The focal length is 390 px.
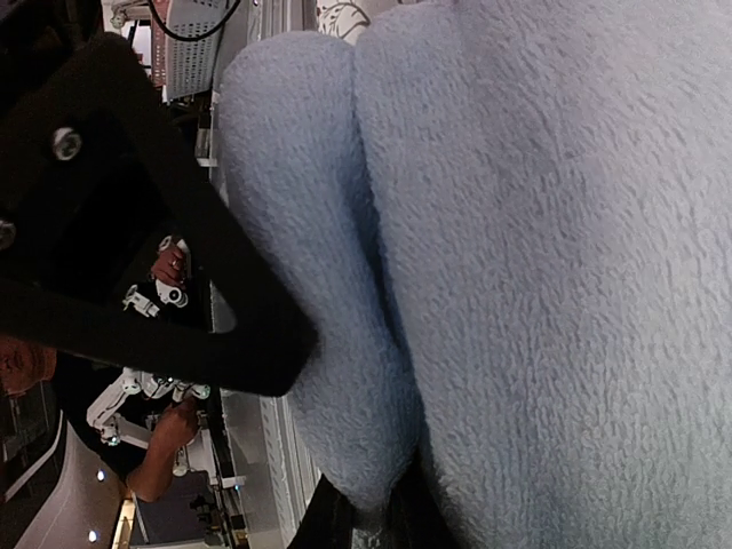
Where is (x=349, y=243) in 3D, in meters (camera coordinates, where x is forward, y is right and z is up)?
(0.074, -0.004, 0.005)

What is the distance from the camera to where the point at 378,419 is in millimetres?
73

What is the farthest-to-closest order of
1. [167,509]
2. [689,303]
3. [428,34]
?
1. [167,509]
2. [428,34]
3. [689,303]

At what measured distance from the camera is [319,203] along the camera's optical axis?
0.234 feet

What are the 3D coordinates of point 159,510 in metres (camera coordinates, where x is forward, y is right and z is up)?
(2.714, -1.880, -2.155)

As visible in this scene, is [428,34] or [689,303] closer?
[689,303]

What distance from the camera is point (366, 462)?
0.237 feet

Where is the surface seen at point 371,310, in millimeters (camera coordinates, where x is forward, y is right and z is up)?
(75, 1, -8)

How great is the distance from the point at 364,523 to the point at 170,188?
0.071m

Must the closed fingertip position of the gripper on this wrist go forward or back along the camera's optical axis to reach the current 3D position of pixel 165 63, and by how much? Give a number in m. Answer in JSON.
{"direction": "forward", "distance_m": 0.551}

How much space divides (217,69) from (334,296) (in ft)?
2.446

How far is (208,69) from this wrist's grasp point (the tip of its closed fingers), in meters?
0.880

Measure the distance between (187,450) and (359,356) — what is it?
0.981 m

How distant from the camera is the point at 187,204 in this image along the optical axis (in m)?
0.063

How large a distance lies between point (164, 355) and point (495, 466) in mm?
63

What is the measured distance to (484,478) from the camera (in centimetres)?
6.4

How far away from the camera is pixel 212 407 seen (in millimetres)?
893

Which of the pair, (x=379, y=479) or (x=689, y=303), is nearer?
(x=689, y=303)

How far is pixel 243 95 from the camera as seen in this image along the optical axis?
67mm

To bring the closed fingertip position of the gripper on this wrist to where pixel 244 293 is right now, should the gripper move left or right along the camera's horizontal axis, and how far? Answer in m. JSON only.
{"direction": "left", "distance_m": 0.023}

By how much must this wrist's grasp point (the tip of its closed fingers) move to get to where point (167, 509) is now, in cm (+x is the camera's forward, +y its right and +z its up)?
(264.8, -180.6, -208.9)

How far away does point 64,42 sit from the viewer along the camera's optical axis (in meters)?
0.064

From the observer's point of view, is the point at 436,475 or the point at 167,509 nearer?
the point at 436,475

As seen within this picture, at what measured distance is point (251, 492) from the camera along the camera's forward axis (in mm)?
429

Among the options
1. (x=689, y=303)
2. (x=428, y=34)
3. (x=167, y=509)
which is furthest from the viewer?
(x=167, y=509)

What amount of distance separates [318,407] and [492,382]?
0.034 m
